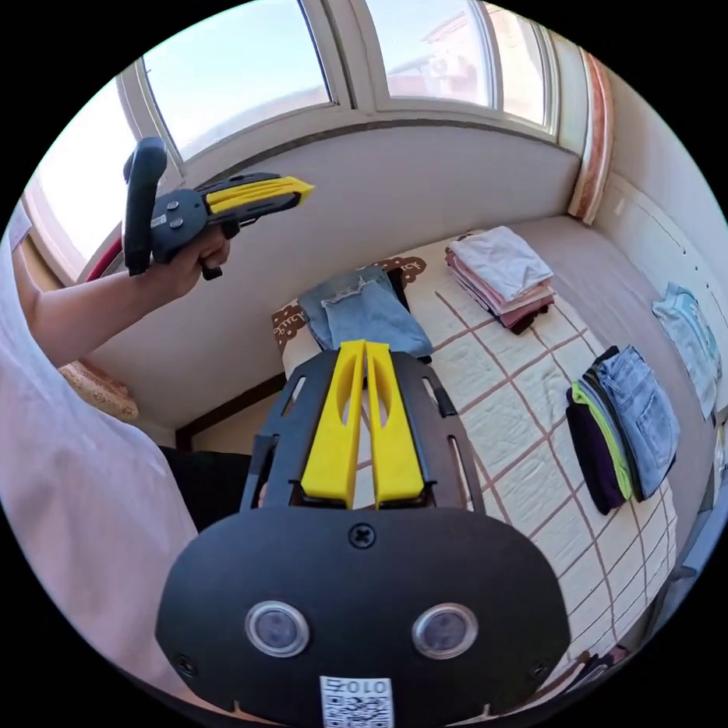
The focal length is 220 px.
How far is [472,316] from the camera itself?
1.976ft

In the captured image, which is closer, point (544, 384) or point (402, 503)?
point (402, 503)

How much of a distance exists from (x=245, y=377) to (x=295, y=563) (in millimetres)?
1219

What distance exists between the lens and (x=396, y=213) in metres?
0.686

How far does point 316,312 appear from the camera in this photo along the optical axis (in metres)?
0.673

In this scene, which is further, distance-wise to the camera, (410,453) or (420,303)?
(420,303)

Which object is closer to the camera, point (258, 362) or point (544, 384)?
point (544, 384)

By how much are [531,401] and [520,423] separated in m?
0.072

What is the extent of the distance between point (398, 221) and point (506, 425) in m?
0.765

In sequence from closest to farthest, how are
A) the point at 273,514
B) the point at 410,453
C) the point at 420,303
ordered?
1. the point at 273,514
2. the point at 410,453
3. the point at 420,303

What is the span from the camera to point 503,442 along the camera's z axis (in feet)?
1.382

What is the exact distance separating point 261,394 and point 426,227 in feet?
4.066

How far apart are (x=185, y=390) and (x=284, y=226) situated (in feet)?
3.191

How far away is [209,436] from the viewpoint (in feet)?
4.098

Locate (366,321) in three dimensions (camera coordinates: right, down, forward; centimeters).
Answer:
(0.7, -11.8, 59.7)

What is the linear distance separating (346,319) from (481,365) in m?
0.394

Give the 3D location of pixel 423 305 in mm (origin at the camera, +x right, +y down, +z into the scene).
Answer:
(185, -182, 651)

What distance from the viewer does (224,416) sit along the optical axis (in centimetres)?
125.0

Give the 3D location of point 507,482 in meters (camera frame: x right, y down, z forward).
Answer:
(0.322, 0.263, 0.376)

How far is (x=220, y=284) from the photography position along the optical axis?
0.640 m

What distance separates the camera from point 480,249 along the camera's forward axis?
1.882 ft

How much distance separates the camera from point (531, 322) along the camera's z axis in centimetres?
53.3

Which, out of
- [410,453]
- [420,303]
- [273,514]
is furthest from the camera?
[420,303]
